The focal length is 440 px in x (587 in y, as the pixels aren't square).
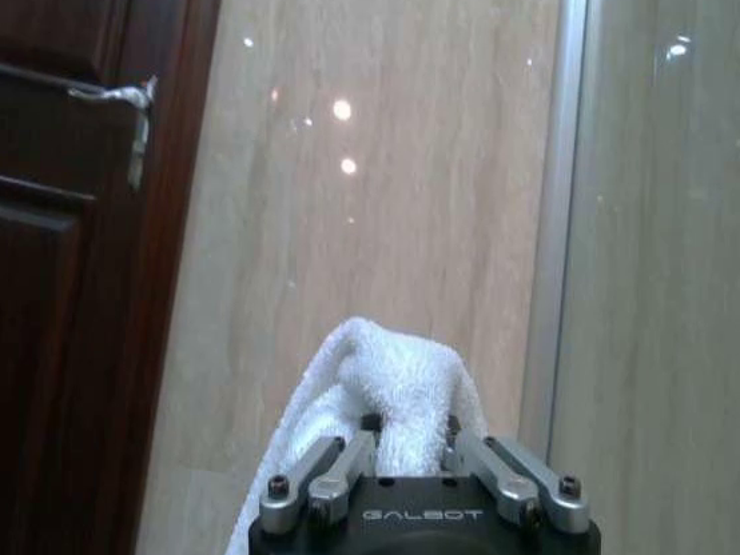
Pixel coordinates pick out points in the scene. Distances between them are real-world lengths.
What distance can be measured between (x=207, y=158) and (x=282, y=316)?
0.20m

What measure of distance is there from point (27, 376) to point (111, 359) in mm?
128

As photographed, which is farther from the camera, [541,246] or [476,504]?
[541,246]

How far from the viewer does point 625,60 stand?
62.8cm

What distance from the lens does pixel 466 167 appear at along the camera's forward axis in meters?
0.64

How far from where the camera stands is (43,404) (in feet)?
2.25

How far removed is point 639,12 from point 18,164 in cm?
98.3

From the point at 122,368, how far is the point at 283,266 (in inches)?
9.14

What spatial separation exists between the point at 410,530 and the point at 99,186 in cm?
76.3

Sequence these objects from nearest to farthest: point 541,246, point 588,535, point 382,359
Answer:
point 588,535, point 382,359, point 541,246

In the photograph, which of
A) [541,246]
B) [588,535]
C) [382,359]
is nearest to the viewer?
[588,535]

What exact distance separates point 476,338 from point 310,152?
0.31m

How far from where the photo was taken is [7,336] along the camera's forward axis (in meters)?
0.69

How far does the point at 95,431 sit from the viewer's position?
0.69m

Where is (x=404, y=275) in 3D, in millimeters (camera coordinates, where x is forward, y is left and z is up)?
(619, -50, 3)

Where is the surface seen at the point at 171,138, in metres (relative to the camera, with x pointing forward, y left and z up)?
(0.608, 0.271, 0.144)

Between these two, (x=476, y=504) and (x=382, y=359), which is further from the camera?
(x=382, y=359)

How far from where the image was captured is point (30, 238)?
707 mm

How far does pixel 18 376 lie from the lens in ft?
2.26

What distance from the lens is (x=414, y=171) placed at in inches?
24.92

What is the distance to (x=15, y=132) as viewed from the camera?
71.9cm

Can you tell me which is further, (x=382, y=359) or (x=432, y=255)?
(x=432, y=255)

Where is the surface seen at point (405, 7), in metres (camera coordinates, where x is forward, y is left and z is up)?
(0.655, -0.055, 0.306)
